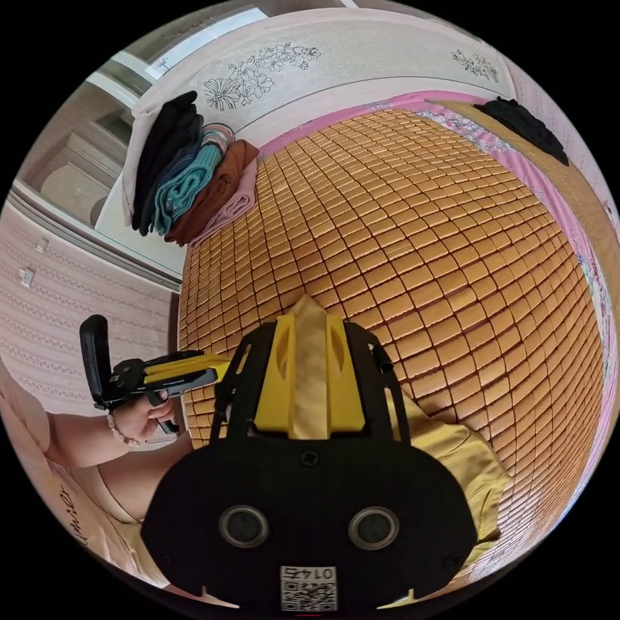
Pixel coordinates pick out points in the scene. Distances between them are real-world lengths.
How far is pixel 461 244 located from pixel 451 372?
0.167 meters

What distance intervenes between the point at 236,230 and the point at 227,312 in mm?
196

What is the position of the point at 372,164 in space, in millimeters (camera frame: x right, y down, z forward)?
(118, -301, 270)

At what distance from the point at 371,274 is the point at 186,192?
1.255 ft

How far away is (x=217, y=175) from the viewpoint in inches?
10.29

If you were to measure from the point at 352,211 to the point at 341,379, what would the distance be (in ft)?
0.887

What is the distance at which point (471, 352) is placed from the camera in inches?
5.98

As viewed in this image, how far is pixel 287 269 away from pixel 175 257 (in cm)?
135.7

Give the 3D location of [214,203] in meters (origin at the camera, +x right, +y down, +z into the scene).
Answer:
(-0.214, -0.250, 0.317)

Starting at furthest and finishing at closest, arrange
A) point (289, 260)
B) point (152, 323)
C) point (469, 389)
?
point (152, 323) > point (289, 260) > point (469, 389)

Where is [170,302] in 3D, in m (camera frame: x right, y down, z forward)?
(-1.192, -0.130, 1.250)

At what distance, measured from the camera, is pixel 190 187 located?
25.3 centimetres

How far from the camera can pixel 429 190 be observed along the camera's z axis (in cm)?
21.6

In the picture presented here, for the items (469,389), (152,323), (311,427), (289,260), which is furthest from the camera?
(152,323)

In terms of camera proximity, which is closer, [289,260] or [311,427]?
[311,427]

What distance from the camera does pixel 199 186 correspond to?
0.860 ft

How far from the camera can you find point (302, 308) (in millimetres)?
243

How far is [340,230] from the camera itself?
10.04 inches

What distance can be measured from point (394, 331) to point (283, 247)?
0.704ft

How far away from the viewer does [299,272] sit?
10.38 inches

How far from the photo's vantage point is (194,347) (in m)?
0.316

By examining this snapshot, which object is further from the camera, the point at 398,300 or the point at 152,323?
the point at 152,323
